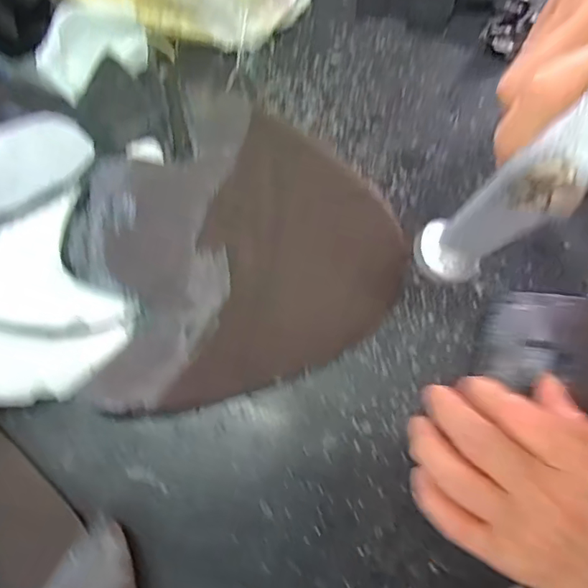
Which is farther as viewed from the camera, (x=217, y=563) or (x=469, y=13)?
(x=469, y=13)

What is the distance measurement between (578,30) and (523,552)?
202 millimetres

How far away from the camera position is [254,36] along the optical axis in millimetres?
345

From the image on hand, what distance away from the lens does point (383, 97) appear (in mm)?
334

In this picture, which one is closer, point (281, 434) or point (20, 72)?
point (281, 434)

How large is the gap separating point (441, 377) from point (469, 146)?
14.8cm

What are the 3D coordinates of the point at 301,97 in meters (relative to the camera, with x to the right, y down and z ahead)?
(0.003, -0.126, 0.337)

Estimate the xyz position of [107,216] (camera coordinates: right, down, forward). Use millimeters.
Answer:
(-106, -43, 278)

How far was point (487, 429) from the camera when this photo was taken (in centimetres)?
22.0

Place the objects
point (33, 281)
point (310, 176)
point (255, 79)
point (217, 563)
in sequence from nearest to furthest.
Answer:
point (217, 563) < point (33, 281) < point (310, 176) < point (255, 79)

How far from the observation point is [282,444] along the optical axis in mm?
255

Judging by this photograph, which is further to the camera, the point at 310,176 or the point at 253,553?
the point at 310,176

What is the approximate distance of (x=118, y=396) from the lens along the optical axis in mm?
246

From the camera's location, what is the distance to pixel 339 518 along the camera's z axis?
0.791 ft

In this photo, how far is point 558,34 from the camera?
19.5cm

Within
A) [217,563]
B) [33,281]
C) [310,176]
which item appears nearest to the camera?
[217,563]

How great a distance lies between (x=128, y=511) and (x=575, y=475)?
0.207 metres

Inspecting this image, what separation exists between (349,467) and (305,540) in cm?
4.3

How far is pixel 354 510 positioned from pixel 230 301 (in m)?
0.130

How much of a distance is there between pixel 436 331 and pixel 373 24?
0.217 m

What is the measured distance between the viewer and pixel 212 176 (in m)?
0.307

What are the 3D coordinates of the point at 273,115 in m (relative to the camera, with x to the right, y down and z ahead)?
(-0.014, -0.113, 0.332)

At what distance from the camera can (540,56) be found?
196 millimetres
